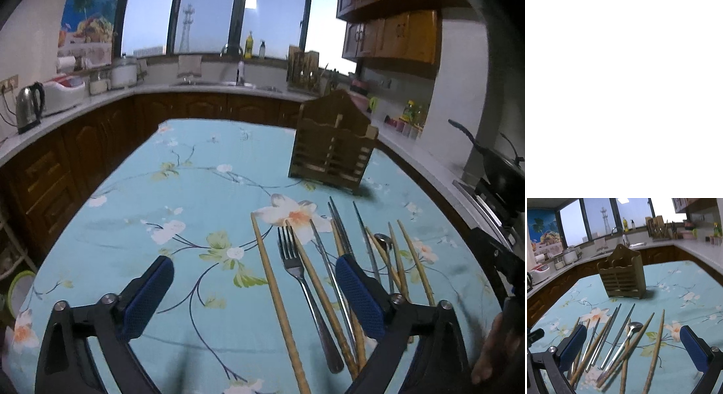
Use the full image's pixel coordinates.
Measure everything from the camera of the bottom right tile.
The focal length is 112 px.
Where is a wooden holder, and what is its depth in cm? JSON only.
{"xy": [622, 279], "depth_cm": 36.8}
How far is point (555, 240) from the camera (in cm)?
175.1
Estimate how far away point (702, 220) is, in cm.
109.8
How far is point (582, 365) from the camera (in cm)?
18.6
